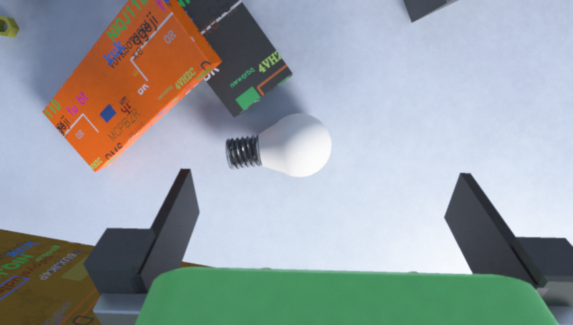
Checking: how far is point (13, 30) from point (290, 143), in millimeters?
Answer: 159 millimeters.
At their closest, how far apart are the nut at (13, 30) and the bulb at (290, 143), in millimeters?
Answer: 126 millimeters.
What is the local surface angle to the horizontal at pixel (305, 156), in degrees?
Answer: 14°.
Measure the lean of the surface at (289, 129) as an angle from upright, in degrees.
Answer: 48°.
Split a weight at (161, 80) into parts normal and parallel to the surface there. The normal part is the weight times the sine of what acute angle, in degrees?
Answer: 71°.
